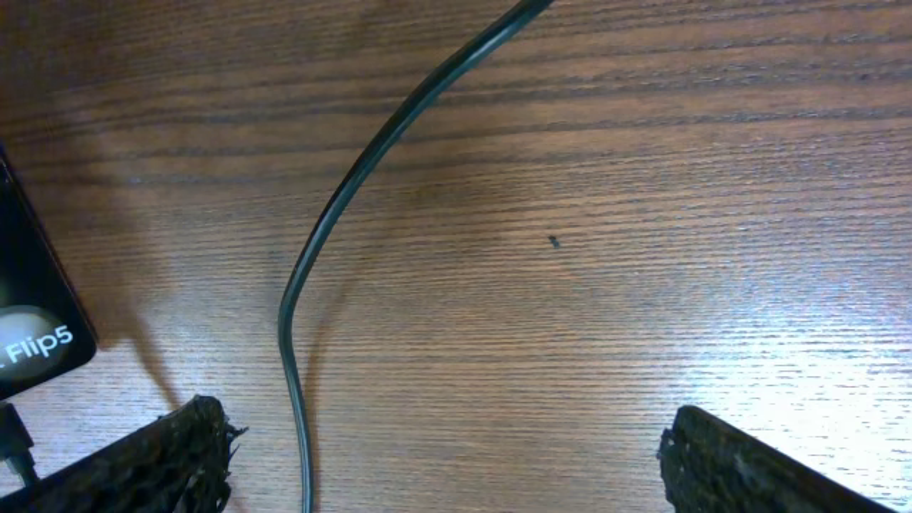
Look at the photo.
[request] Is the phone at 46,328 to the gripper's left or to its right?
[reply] Left!
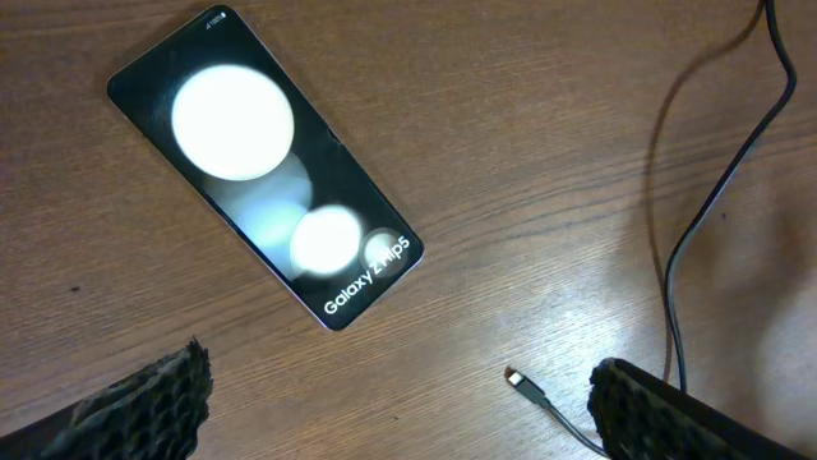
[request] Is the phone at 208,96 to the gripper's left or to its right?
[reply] Left!
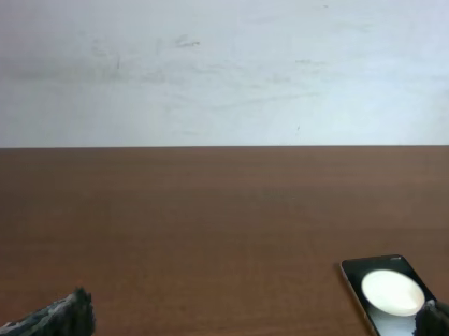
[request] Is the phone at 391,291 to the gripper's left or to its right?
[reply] Right!
